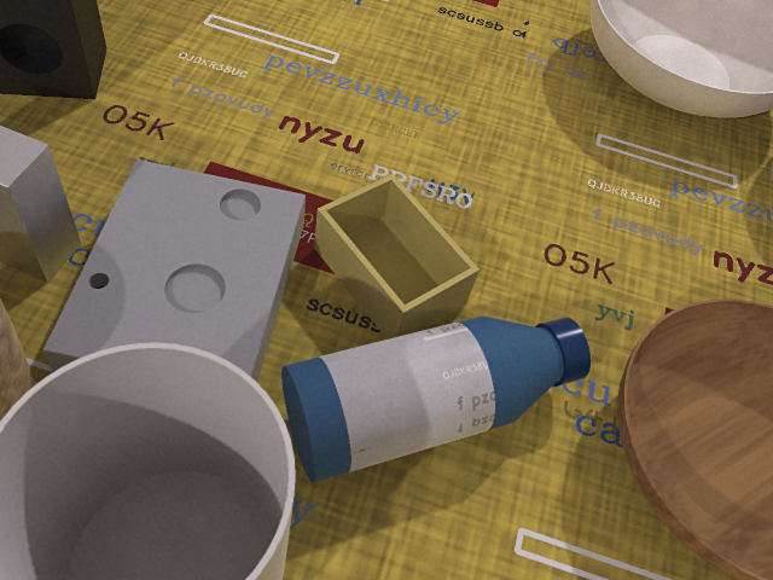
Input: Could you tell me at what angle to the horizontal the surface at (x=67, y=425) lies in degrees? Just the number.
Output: 89
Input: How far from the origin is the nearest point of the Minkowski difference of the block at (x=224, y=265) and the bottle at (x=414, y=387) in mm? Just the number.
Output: 12
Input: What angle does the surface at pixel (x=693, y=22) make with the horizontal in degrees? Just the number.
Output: 28
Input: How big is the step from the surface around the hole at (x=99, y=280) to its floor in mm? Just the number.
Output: 10
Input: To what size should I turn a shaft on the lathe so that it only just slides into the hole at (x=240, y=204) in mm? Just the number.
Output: 20
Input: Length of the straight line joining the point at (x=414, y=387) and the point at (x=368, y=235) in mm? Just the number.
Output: 121
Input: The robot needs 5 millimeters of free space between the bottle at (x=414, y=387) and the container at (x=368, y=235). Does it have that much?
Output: yes
